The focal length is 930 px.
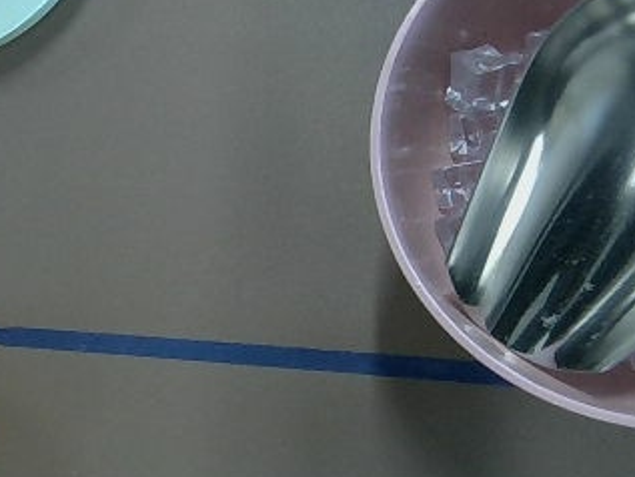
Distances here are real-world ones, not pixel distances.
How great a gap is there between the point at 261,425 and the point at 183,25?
207mm

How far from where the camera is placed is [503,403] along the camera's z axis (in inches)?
16.33

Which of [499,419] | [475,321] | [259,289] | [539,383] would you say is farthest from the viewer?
[259,289]

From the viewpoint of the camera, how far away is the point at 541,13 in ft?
1.330

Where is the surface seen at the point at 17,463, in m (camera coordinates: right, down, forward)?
(-0.146, 0.110, 0.441)

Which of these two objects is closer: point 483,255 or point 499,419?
point 483,255

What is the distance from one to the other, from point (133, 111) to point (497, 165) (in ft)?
0.662

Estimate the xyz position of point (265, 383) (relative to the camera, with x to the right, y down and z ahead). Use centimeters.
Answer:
(-2.4, 6.8, 43.1)

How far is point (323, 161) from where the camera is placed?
44.8cm

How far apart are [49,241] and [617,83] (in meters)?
0.277

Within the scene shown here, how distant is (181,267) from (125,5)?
14.5 cm

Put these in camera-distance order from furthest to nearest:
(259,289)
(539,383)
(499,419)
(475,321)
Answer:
(259,289) > (499,419) > (475,321) > (539,383)

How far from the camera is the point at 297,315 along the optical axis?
0.435 metres

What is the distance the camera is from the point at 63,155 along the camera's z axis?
0.469 metres

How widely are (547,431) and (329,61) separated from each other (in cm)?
20.0

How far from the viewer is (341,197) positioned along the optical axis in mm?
443

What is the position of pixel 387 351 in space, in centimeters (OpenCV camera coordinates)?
(3.1, 5.1, 42.6)

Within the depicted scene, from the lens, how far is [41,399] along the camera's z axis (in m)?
0.446

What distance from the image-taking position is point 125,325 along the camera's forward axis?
17.59 inches

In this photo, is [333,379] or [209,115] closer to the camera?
[333,379]

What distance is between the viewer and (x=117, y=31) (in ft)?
1.570

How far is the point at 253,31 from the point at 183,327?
0.153m

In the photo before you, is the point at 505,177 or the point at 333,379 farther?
the point at 333,379
